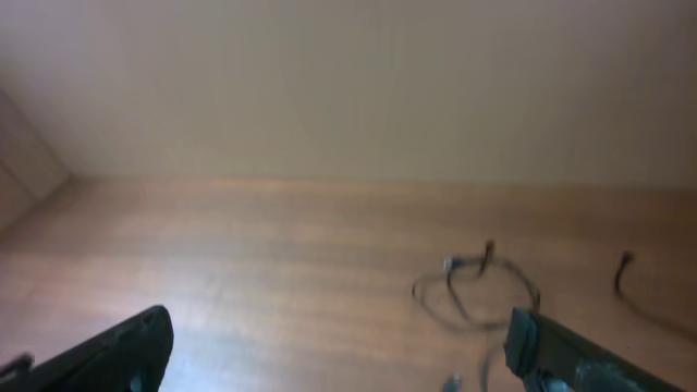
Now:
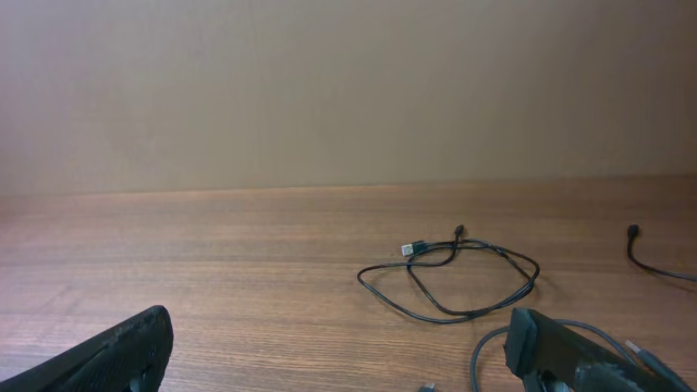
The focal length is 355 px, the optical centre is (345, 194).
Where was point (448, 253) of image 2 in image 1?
[478, 269]
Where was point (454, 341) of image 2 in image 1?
[475, 346]
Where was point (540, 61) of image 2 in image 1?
[582, 98]
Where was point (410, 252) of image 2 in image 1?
[449, 266]
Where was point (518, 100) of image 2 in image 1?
[557, 127]
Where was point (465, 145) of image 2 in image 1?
[504, 158]
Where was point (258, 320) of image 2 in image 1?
[345, 318]
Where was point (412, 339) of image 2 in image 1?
[446, 342]
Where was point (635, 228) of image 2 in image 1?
[628, 254]
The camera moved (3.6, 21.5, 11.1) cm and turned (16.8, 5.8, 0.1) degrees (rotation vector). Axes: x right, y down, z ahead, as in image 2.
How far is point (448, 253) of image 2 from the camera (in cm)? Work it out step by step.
Same point in image 1: (478, 269)
Lens distortion: small
Corrected for the turn = (478, 269) rotated by (-16.8, -5.8, -0.1) degrees = (451, 383)
Parallax in y = 383 − 253 = 130 px
Pixels from centre = 383 − 194 = 189 px
Depth = (focal length × move down − pixels from centre × move ahead) / parallax = (355 × 21.5 − 189 × 11.1) / 130 = (7632.5 − 2097.9) / 130 = 5534.6 / 130 = 42.6 cm
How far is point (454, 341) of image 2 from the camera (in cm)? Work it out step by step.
Same point in image 1: (475, 346)
Lens distortion: small
Corrected for the turn = (475, 346) rotated by (-16.8, -5.8, -0.1) degrees = (457, 483)
Parallax in y = 483 − 341 = 142 px
Pixels from centre = 483 − 194 = 289 px
Depth = (focal length × move down − pixels from centre × move ahead) / parallax = (355 × 21.5 − 289 × 11.1) / 142 = (7632.5 − 3207.9) / 142 = 4424.6 / 142 = 31.2 cm
